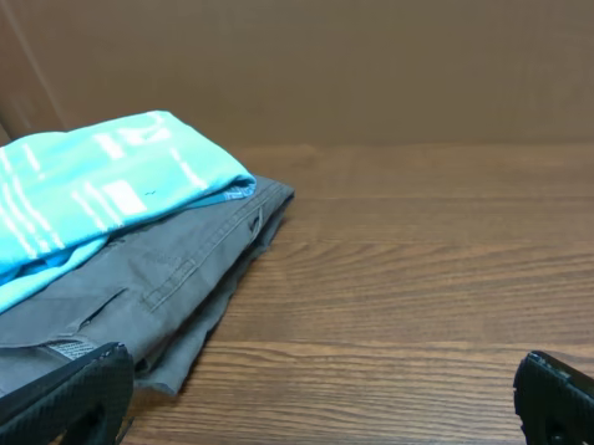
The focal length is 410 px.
quick q: point (x=573, y=379) under 20 cm from the cam?
(1) Yes
(2) No
=> (1) Yes
For this image, determine the depth of point (x=213, y=59).
(1) 106.9 cm
(2) 55.4 cm
=> (2) 55.4 cm
How much distance separates the camera from point (x=382, y=255)?
(1) 38.2 cm
(2) 82.3 cm
=> (1) 38.2 cm
Find out if point (x=549, y=201) is farther than 18 cm from the camera
(1) Yes
(2) No
=> (1) Yes
So is point (x=536, y=37) further from the camera than 30 cm, would you say?
(1) Yes
(2) No
=> (1) Yes
